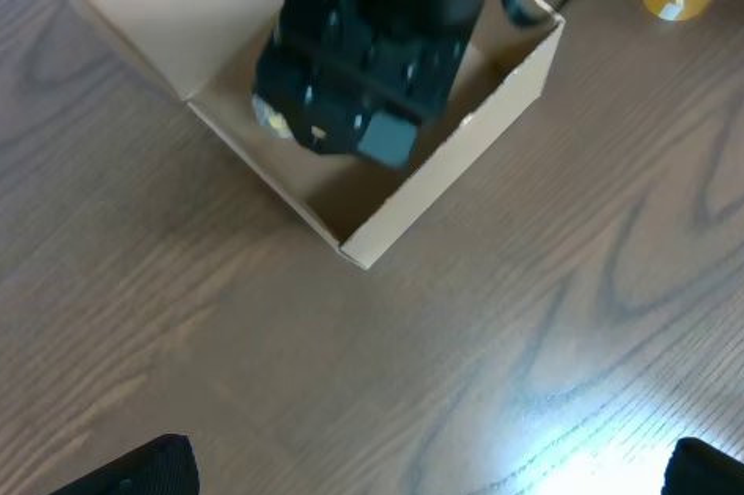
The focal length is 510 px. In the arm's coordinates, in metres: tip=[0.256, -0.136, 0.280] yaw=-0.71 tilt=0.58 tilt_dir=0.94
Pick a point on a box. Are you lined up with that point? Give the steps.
Box: pixel (192, 41)
Where the gripper would land: (444, 374)
Gap right in the image ≈ -0.155 m
Gap up in the image ≈ 0.208 m
Image right, in the arm's axes = (cos(yaw), sin(yaw)) = (cos(-0.71), sin(-0.71)) = (0.758, -0.652)
Image up, in the arm's axes = (-sin(yaw), cos(yaw)) = (0.652, 0.758)
Move = gap right · image right + gap up · image up = -0.155 · (0.758, -0.652) + 0.208 · (0.652, 0.758) = (0.018, 0.259) m
Target = tip + move = (0.256, -0.136) + (0.018, 0.259) = (0.274, 0.123) m
Distance to move = √(0.018² + 0.259²) = 0.260 m
Lined up (within 0.02 m)? 0.260 ≥ 0.02, so no
